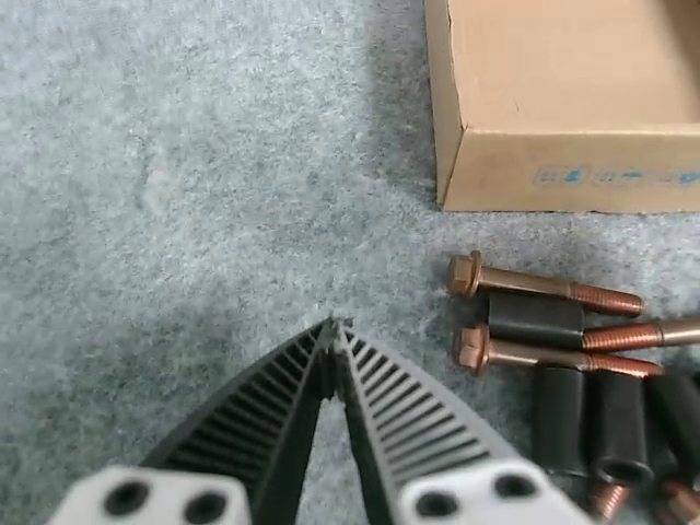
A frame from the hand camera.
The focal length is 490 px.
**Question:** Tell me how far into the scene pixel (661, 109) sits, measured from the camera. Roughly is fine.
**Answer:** ~9 inches.

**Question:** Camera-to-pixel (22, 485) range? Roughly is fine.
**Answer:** ~7 inches.

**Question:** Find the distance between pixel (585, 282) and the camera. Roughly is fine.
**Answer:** ~8 inches.

